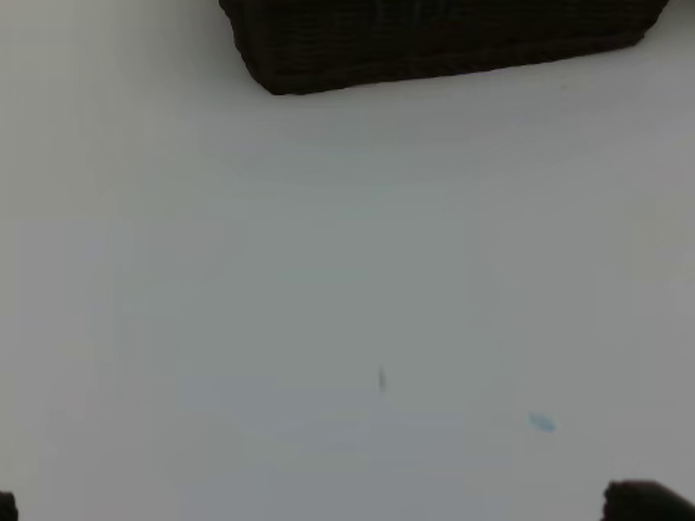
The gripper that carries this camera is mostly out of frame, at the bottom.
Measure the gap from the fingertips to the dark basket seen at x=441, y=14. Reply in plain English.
My estimate: 38.0cm.
